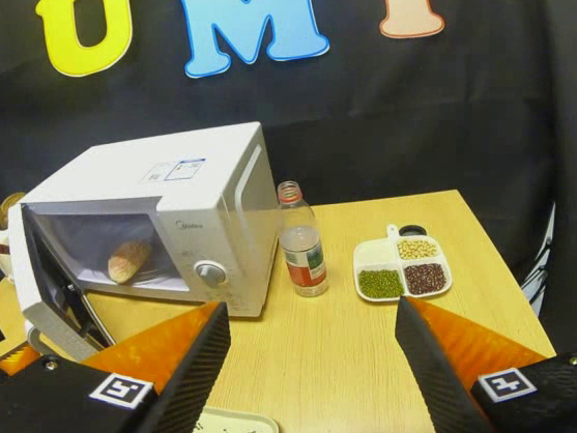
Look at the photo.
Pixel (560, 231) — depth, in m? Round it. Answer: Roughly 0.63 m from the viewpoint.
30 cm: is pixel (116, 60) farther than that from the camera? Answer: Yes
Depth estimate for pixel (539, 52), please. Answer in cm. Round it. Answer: The depth is 56 cm.
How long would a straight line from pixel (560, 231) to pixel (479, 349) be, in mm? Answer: I get 819 mm.
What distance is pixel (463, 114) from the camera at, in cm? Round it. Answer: 69 cm from the camera.
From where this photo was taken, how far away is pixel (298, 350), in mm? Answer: Estimated at 445 mm.
